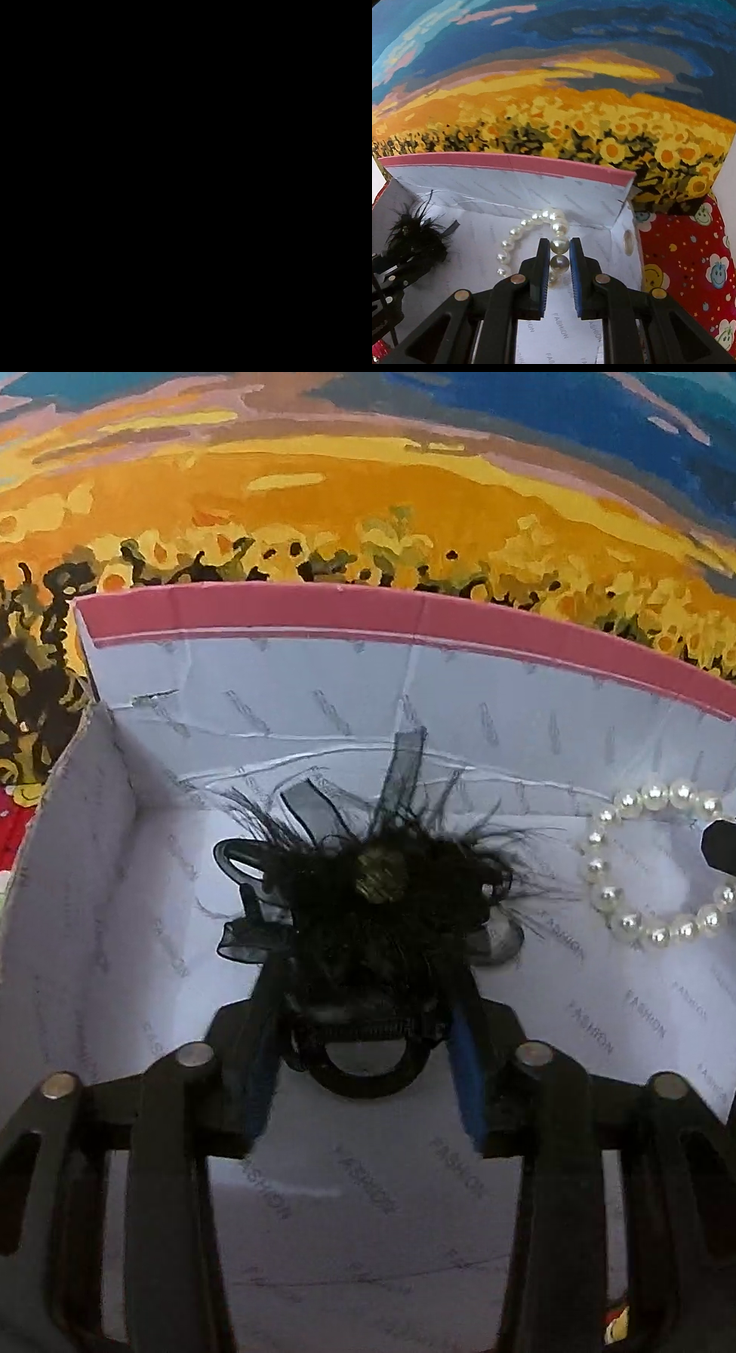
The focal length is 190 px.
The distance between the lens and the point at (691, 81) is 3.5 inches.
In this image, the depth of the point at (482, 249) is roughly 6.3 inches.
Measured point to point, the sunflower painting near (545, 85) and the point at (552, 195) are 3.2 inches apart.
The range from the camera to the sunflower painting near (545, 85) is 4.7 inches.
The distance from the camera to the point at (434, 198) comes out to 7.7 inches.
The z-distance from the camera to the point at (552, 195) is 5.4 inches.
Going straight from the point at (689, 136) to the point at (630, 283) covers 4.7 inches.
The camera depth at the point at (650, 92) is 4.2 inches.
